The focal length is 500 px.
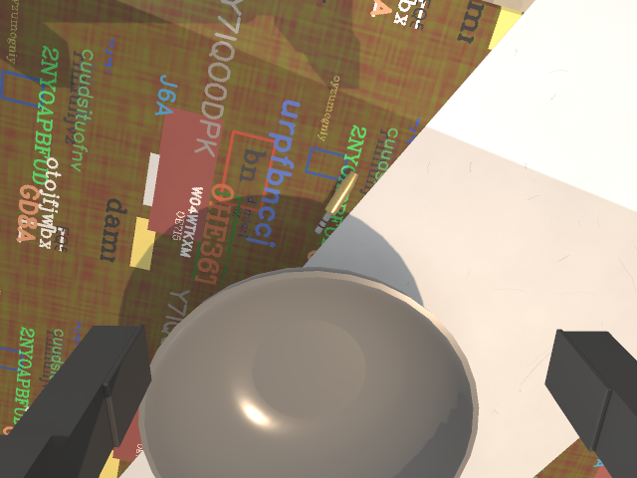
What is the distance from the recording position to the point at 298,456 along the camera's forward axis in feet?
1.040

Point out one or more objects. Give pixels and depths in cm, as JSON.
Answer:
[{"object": "bowl", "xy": [310, 384], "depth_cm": 31.0}, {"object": "plug", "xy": [337, 199], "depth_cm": 27.2}]

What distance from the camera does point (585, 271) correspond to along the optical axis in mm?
296

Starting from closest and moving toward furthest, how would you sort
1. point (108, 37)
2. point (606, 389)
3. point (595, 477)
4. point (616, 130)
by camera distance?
1. point (606, 389)
2. point (108, 37)
3. point (616, 130)
4. point (595, 477)

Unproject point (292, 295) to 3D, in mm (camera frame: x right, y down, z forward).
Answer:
(-15, 32, 284)

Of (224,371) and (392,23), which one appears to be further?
(224,371)

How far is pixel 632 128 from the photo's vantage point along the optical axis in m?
0.271

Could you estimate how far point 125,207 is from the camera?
27.7 cm

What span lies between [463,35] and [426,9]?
23 millimetres

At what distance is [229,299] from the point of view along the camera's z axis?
0.861ft

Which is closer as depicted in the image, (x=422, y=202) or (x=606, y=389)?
(x=606, y=389)

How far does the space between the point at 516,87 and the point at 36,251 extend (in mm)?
278

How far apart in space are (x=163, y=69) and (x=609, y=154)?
243 mm

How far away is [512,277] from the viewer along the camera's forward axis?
29.6 cm

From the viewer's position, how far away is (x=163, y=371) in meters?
0.261

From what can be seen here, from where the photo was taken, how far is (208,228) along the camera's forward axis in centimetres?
28.2

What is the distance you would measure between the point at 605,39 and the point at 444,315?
17.1cm

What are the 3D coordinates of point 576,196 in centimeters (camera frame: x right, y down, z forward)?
(14.5, -2.4, 28.2)
